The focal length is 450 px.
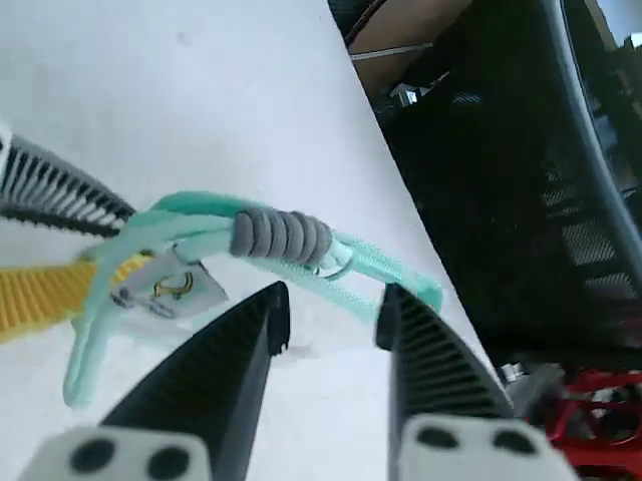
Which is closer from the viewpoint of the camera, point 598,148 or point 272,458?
point 272,458

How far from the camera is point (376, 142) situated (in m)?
0.558

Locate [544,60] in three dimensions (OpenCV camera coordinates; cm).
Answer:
(23.3, -19.8, 49.9)

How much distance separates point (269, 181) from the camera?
0.442 metres

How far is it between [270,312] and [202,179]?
0.301 meters

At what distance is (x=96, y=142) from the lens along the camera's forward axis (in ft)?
1.152

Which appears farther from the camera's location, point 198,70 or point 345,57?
point 345,57

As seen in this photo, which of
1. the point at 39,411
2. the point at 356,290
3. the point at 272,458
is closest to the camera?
the point at 39,411

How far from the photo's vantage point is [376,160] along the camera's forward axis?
0.549 m

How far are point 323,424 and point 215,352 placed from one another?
324 millimetres

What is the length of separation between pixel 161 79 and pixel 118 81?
0.037 meters

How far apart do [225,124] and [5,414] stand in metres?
0.284

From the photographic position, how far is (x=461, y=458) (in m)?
0.071

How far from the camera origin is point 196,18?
1.446ft

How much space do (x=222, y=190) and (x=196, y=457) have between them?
355 millimetres

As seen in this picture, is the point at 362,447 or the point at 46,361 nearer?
the point at 46,361

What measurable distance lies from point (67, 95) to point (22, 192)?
0.235m

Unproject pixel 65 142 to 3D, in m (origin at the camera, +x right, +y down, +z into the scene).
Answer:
(-0.198, -0.073, 0.337)

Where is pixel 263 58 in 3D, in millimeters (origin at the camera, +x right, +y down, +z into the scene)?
(-73, -193, 481)

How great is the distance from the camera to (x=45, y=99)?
33.6 cm

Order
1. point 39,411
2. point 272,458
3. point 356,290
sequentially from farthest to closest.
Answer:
point 356,290
point 272,458
point 39,411

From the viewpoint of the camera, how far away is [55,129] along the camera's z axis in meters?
0.335

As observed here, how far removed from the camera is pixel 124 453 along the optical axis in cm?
6.9
